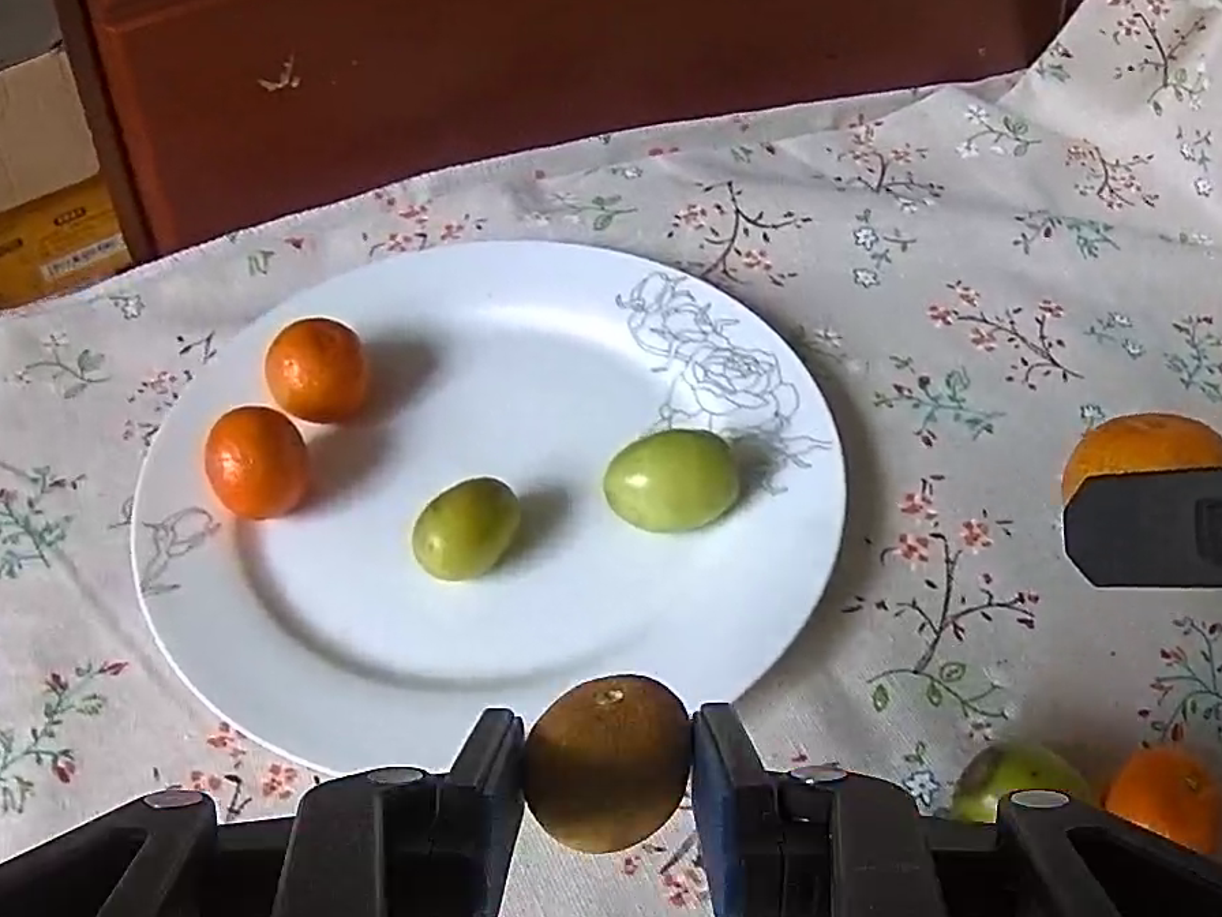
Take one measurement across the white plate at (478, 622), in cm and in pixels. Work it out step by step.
True span ~ 20.8 cm
Edges: (136, 576), (831, 414)
Span in pixels = sqrt((831 - 136)**2 + (576 - 414)**2) = 714 px
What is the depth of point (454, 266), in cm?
35.3
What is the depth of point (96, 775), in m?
0.235
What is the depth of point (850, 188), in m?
0.400
